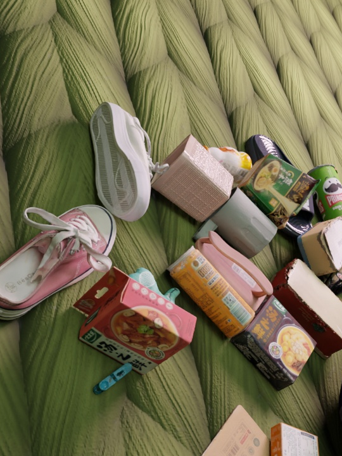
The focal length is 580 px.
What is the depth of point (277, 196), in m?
1.014
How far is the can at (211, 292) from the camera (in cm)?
89.6
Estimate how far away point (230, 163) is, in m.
1.067
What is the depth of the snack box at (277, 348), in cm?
94.6
